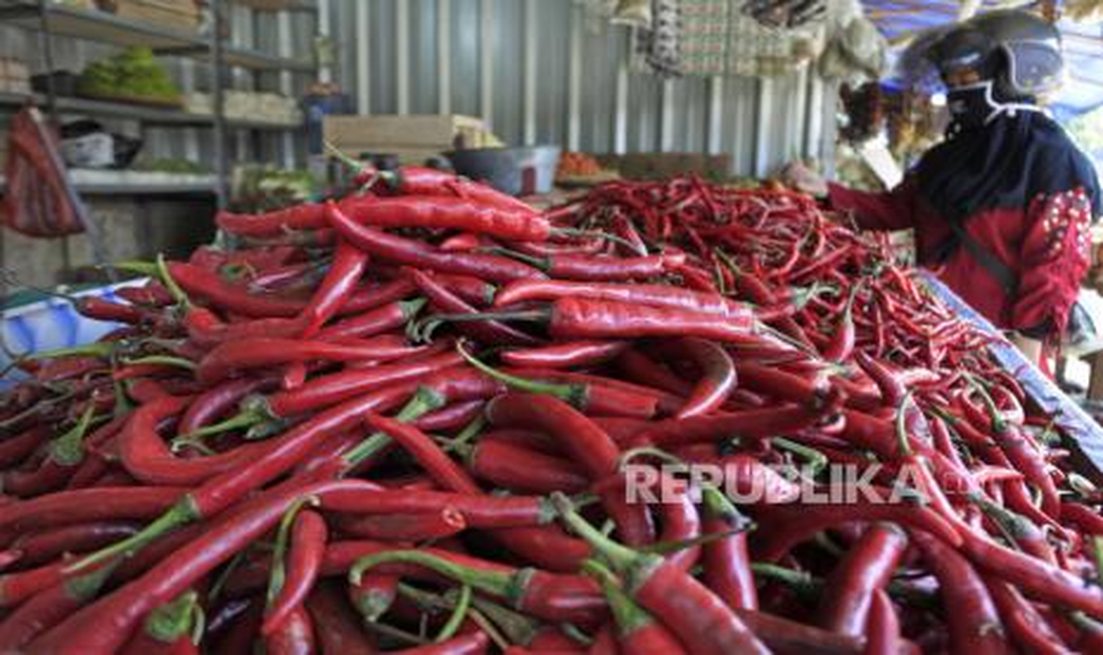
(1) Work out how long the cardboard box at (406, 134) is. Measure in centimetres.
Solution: 38.0 centimetres.
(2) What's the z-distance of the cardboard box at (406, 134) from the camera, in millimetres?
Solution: 2257 millimetres.
